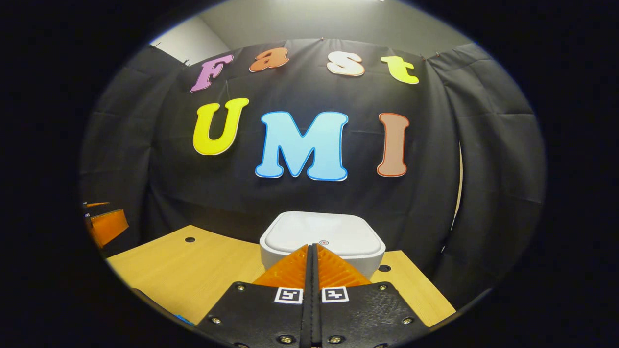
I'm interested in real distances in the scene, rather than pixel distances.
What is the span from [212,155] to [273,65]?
0.57m

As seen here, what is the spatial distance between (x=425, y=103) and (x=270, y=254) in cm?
87.5

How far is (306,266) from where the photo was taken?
97 mm

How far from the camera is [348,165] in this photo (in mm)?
551

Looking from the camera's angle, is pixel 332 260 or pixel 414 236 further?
pixel 414 236

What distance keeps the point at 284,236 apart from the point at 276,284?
14.9 cm

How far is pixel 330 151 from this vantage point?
1.768 feet

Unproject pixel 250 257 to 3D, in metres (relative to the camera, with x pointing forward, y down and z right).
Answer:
(0.478, 0.354, -0.224)

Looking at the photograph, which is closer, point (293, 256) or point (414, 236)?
point (293, 256)

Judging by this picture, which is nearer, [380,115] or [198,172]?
[380,115]

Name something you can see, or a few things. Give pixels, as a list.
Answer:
- garbage bin (323,243)
- wooden tabletop (193,272)

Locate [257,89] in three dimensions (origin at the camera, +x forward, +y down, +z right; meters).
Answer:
(0.572, -0.432, -0.232)

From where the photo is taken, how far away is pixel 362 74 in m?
0.55

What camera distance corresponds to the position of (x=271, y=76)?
0.57 meters

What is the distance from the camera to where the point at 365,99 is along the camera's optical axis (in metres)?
0.54

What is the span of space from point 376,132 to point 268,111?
43.8 centimetres

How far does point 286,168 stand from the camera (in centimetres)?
56.0

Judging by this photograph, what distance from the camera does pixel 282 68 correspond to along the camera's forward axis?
56.9 centimetres
